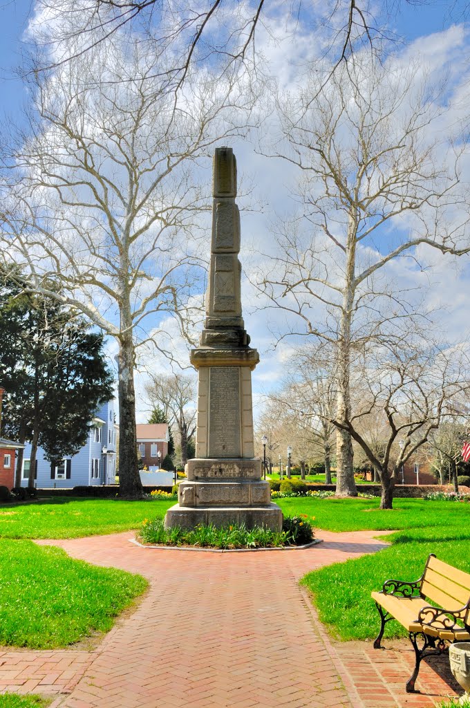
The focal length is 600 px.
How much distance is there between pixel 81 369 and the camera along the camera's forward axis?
37094 millimetres

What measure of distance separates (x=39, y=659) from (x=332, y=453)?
5438 centimetres

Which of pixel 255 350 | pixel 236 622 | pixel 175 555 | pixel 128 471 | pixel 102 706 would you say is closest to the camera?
pixel 102 706

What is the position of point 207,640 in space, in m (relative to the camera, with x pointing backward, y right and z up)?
(-5.66, -0.26, -2.69)

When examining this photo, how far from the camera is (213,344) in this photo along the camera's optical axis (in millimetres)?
12883

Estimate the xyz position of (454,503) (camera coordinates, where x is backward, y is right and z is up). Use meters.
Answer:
(-23.09, 8.41, -5.73)

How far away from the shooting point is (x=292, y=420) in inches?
1110

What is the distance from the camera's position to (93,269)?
28062 mm

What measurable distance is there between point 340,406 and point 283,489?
27.5 ft

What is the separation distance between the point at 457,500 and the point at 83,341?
23.1 metres

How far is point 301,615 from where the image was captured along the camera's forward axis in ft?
21.7

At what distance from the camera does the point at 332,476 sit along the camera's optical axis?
72.4 metres

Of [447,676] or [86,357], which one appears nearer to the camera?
[447,676]

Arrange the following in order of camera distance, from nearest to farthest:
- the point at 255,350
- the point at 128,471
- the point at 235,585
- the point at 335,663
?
the point at 335,663
the point at 235,585
the point at 255,350
the point at 128,471

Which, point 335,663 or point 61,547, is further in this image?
point 61,547

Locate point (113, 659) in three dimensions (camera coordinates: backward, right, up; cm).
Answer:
(-516, -104, -262)

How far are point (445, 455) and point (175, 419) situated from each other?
3185 cm

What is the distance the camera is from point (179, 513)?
11.7m

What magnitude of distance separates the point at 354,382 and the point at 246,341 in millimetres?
11108

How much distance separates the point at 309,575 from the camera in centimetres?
838

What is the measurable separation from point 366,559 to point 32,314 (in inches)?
1272

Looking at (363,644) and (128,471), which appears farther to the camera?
(128,471)

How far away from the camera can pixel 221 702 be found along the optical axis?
13.9 ft
